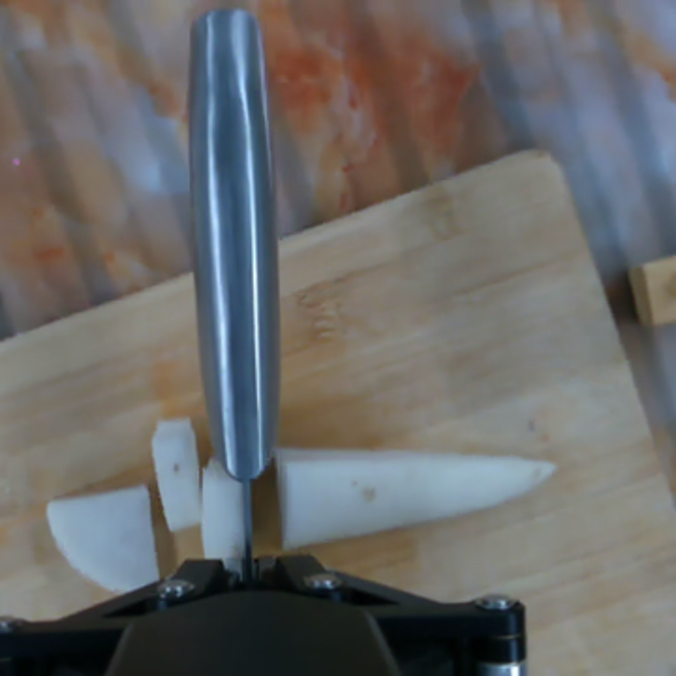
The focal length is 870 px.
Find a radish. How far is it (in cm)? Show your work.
Location: (355, 494)
Opposite edges: (279, 499), (549, 475)
Size in pixels = √((549 − 279)² + (499 − 475)²) = 271 px
Real size ≈ 9.5 cm
Depth = focal length × real size / size in pixels = 870 × 9.5 / 271 = 30.5 cm
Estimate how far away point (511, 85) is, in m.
0.32
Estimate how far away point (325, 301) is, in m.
0.30
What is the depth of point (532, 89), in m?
0.32
